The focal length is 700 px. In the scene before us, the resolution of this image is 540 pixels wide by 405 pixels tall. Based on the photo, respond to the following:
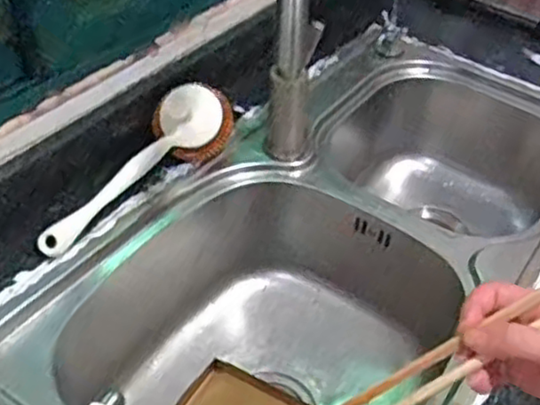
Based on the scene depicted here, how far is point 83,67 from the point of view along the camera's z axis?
2.406 ft

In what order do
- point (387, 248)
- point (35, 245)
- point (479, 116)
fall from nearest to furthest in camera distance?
1. point (35, 245)
2. point (387, 248)
3. point (479, 116)

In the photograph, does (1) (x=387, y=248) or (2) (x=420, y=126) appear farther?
(2) (x=420, y=126)

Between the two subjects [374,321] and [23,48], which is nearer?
[23,48]

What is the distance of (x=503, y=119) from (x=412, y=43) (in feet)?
0.54

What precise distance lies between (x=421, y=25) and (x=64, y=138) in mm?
543

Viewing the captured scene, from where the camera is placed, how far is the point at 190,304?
31.30 inches

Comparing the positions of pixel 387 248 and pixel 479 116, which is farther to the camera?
pixel 479 116

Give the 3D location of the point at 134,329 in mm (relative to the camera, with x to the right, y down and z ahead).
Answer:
(-142, 135, 763)

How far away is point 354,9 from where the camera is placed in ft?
3.24

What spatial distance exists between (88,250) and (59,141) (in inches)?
4.58

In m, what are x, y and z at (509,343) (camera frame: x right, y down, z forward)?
(0.145, 0.085, 0.408)

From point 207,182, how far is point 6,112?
0.20 meters

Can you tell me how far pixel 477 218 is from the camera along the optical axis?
95.2cm

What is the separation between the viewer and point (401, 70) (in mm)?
930

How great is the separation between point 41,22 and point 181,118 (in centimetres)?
15.9

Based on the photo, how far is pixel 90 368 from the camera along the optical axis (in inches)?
28.87

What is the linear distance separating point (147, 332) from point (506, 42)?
63.3 centimetres

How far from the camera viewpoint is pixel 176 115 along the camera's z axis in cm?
72.4

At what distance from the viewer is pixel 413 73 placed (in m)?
0.93

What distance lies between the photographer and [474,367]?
41.9cm

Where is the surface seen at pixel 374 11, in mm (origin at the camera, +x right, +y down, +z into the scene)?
(149, -272, 983)

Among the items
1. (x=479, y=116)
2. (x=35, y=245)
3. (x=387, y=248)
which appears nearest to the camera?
(x=35, y=245)
